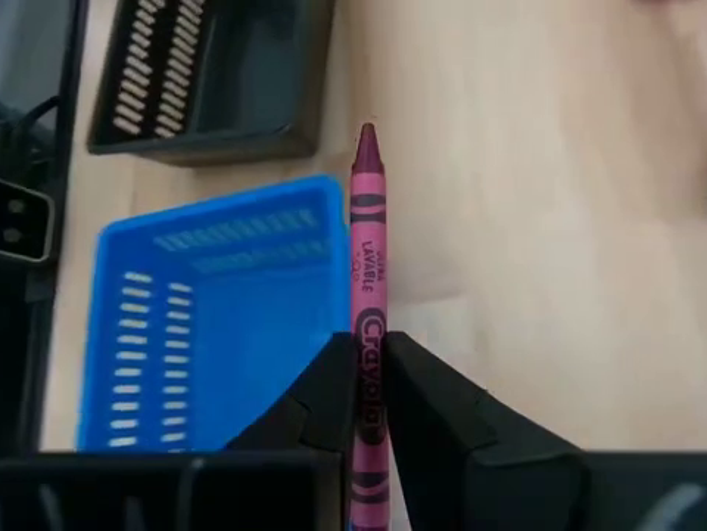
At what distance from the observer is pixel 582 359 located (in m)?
0.175

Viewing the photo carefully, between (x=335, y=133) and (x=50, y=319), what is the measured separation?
203 millimetres

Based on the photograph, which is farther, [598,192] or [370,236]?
[598,192]

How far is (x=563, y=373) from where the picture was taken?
17.6cm

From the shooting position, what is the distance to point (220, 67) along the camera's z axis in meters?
0.274

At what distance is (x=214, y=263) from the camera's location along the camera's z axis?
22.1cm

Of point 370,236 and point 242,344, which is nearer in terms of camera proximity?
point 370,236

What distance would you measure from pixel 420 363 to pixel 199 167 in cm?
20.4

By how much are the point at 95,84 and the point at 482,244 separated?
0.279 meters

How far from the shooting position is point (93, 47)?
1.066ft

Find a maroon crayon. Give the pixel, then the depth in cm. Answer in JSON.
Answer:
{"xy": [367, 252], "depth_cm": 10.0}

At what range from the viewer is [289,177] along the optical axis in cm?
24.0

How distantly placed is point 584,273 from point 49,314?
0.944 feet

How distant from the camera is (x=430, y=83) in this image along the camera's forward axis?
0.731ft

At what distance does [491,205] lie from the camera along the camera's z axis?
0.656 feet

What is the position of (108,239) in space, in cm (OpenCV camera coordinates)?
(-10.1, -1.1, 19.2)

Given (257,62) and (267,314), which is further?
(257,62)

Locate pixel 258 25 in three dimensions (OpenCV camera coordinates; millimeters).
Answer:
(-54, -136, 270)
